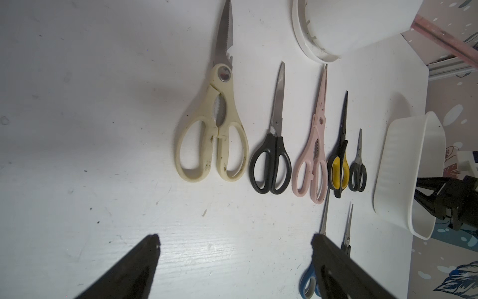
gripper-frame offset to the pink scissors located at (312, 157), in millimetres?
Using the gripper's own axes, the move from the fingertips to the pink scissors located at (312, 157) is 122 millimetres right, 48 millimetres down and 170 millimetres forward.

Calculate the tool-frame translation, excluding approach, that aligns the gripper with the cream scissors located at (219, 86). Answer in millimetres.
The alignment correction needed for the cream scissors located at (219, 86) in the end effector's frame is 18 millimetres left and 60 millimetres up.

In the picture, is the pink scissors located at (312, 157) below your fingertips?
No.

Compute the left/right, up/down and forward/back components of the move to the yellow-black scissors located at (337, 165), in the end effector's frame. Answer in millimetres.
Shift 175 millimetres right, 70 millimetres down and 182 millimetres forward.

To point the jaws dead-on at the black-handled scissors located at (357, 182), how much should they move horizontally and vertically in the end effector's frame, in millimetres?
Move 238 millimetres right and 119 millimetres down.

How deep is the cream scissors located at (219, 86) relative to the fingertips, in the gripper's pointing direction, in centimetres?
Approx. 12.6 centimetres.

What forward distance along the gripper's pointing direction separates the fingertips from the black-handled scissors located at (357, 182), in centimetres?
20.1 centimetres in the pointing direction.

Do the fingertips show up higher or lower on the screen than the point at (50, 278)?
In the photo, the fingertips appear higher than the point at (50, 278).

